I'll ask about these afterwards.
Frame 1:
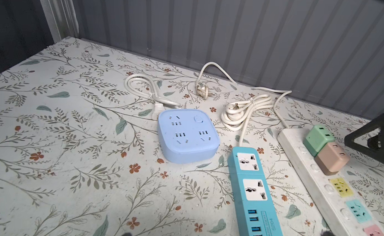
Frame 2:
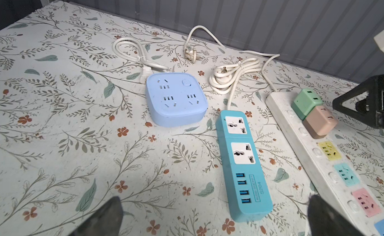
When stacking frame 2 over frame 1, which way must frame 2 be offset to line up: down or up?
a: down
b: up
a
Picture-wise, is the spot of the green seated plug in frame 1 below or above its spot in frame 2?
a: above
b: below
b
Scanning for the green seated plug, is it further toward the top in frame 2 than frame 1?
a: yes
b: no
a
